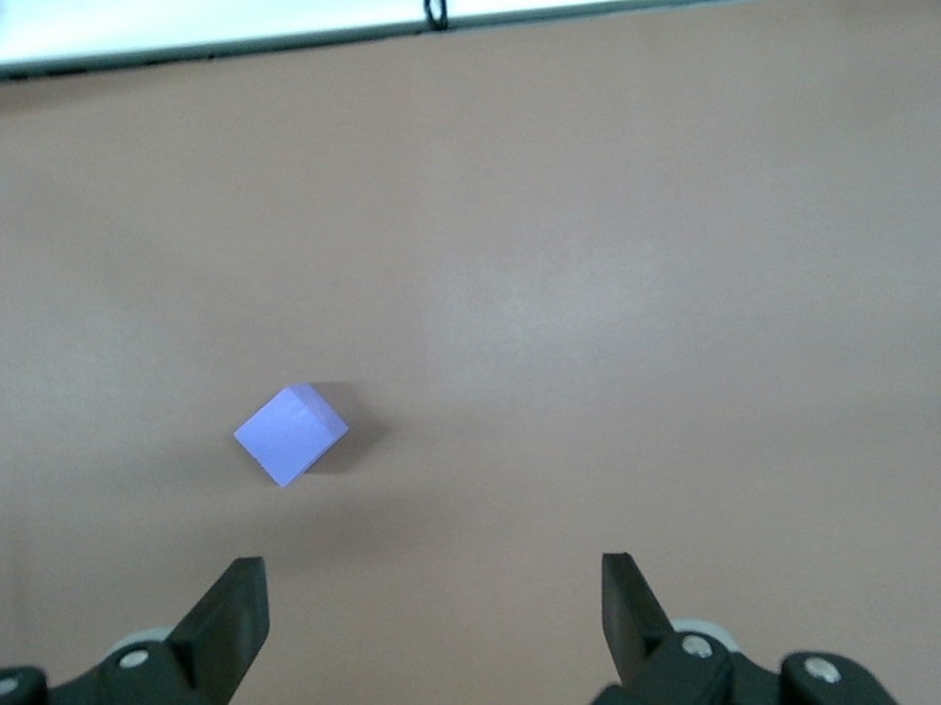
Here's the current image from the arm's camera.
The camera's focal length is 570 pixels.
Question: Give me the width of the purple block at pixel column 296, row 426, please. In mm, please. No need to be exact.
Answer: ~72 millimeters

